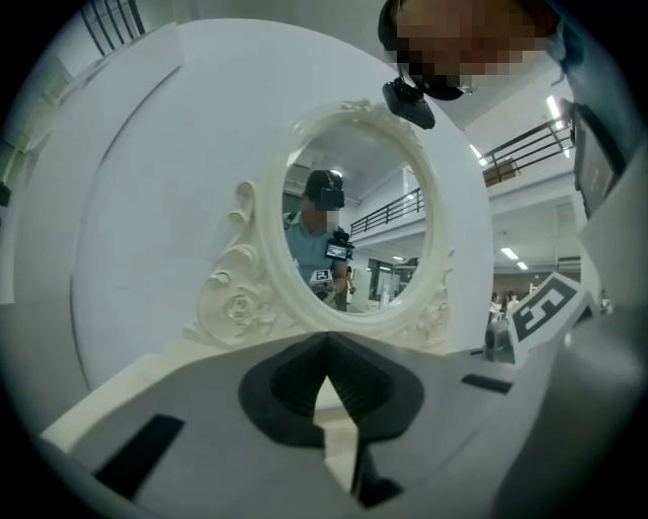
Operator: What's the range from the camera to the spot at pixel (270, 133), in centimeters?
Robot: 31.3 cm
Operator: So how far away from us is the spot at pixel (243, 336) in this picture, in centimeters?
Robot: 23.6 cm
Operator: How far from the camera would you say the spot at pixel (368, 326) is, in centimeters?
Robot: 29.5 cm
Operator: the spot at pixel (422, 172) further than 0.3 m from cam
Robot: yes
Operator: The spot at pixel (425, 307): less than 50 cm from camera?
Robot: yes
